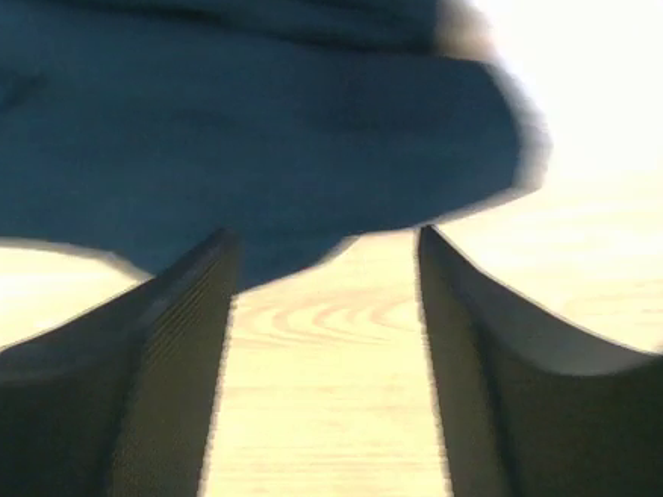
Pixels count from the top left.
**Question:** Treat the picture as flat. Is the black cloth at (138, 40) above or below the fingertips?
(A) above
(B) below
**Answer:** A

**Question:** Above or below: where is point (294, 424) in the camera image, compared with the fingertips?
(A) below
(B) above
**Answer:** A

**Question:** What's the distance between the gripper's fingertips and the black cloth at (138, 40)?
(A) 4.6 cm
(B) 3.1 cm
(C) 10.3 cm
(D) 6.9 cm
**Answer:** C

